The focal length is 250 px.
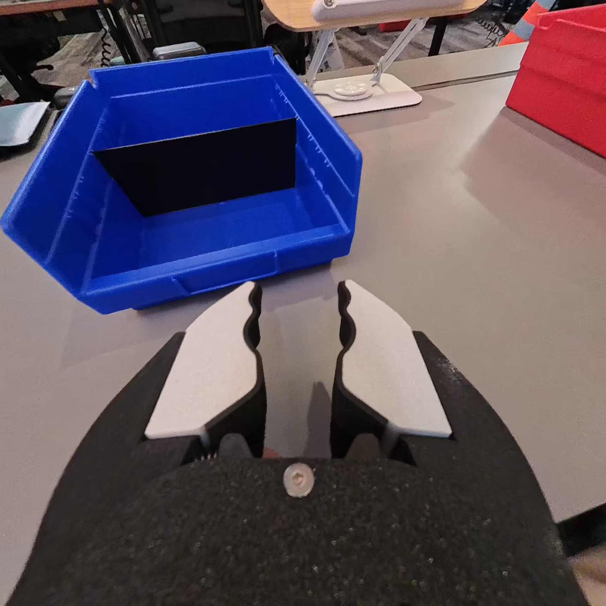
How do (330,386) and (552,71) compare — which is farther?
(552,71)

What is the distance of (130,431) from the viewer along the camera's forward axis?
61 mm

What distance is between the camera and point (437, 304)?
0.718 feet

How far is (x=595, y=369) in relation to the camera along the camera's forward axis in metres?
0.183

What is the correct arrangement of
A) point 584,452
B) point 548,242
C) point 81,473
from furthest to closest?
point 548,242 > point 584,452 > point 81,473

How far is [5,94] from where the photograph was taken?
7.310 ft

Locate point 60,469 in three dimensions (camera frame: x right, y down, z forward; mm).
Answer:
(-155, 106, 162)

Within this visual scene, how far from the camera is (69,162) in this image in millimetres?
202

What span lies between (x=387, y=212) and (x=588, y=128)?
1.017ft

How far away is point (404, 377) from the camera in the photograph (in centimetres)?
7.5

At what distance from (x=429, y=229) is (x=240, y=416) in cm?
27.6

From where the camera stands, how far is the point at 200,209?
300mm

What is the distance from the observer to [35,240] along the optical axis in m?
0.152

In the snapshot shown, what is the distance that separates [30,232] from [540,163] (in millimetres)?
521

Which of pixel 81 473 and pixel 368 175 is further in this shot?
pixel 368 175

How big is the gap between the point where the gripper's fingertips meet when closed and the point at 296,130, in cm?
20.7

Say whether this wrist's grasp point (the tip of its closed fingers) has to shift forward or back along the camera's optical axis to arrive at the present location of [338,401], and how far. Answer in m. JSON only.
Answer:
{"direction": "back", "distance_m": 0.070}

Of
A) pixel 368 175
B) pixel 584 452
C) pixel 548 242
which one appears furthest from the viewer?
pixel 368 175

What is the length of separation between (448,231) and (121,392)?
0.301 metres

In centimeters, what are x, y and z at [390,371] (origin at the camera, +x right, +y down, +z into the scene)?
(2.6, 2.1, 7.6)

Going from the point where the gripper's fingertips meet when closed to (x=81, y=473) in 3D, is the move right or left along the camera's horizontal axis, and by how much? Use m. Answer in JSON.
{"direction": "left", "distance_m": 0.045}

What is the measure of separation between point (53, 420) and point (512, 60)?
951 mm

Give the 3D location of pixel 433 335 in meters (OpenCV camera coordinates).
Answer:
(0.104, 0.026, 0.203)

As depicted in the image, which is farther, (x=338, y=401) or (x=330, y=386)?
(x=330, y=386)

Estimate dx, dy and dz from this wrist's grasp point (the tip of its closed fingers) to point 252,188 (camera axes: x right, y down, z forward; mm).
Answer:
(-59, -127, 161)

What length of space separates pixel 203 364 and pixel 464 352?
0.635ft

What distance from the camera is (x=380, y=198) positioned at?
30.4cm
